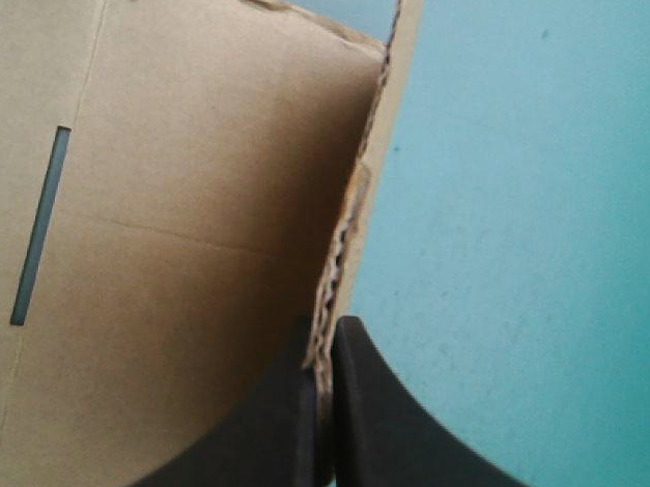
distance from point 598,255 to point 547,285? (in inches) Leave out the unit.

1.2

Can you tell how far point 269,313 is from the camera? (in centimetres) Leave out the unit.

17.7

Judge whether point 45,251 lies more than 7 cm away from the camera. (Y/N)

Y

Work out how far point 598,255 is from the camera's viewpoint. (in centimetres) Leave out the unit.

23.4

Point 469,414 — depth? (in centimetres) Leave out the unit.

21.7

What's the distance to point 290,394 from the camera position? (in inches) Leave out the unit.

3.4

